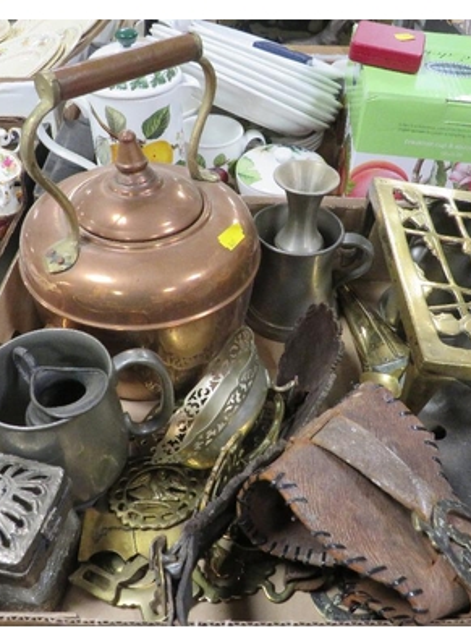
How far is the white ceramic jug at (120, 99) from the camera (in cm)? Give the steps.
Opposite edges: (37, 131), (183, 131)
Actual size ≈ 18.7 cm
Size in pixels = 183 − 37 = 146 px
Focal length ≈ 580 px
Distance = focal length × actual size / size in pixels = 580 × 18.7 / 146 = 74.3 cm
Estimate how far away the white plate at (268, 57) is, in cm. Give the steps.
Opposite edges: (158, 22), (337, 111)
Actual size ≈ 33.0 cm
Size in pixels = √((337 − 158)² + (111 − 22)²) = 200 px
Distance = focal length × actual size / size in pixels = 580 × 33.0 / 200 = 95.7 cm
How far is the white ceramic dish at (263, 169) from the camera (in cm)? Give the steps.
Opposite edges: (241, 155), (324, 161)
Actual size ≈ 12.7 cm
Size in pixels = √((324 − 241)² + (161 − 155)²) = 83 px
Distance = focal length × actual size / size in pixels = 580 × 12.7 / 83 = 88.7 cm
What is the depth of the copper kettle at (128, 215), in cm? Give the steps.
Opposite edges: (185, 33), (183, 387)
Actual size ≈ 35.9 cm
Size in pixels = √((185 − 183)² + (387 − 33)²) = 354 px
Distance = focal length × actual size / size in pixels = 580 × 35.9 / 354 = 58.8 cm
